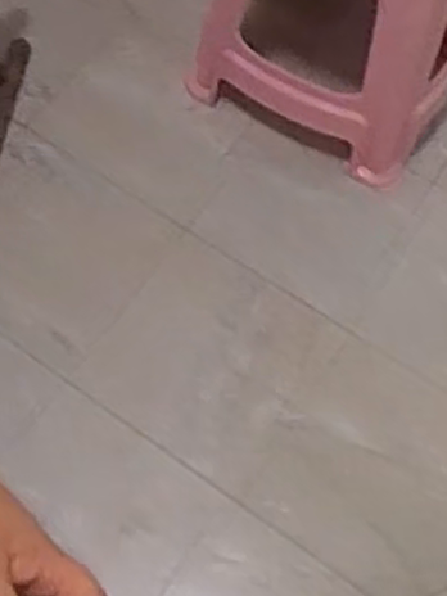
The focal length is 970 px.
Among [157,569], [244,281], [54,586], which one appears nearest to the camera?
[54,586]

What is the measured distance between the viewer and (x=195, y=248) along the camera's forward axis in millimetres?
1425

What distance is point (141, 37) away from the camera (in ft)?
5.080

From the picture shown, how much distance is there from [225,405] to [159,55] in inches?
22.82

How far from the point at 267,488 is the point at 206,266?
32.5 cm

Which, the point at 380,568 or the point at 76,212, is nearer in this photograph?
the point at 380,568

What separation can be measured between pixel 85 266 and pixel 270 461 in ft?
1.247

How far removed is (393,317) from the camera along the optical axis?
4.577ft

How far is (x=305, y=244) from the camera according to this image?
143.0cm

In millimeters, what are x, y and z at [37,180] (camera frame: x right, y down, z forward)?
(-280, -177, 1442)

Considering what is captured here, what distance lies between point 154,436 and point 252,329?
20.2 centimetres

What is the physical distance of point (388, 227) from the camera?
1.437 metres

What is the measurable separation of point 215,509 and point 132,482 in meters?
0.111

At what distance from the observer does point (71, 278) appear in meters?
1.397

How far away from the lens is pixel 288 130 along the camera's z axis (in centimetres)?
142.9

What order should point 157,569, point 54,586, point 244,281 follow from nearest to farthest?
point 54,586, point 157,569, point 244,281

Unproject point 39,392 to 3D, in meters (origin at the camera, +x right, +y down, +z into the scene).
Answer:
(-0.250, 0.126, 1.328)

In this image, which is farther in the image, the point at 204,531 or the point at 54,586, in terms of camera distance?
the point at 204,531

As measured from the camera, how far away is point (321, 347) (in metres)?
1.373

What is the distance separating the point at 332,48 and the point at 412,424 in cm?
56.5

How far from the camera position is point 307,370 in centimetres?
136.0

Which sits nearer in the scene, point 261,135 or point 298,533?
point 298,533

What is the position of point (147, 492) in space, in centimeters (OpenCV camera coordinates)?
(-9.9, 24.7, 127.9)
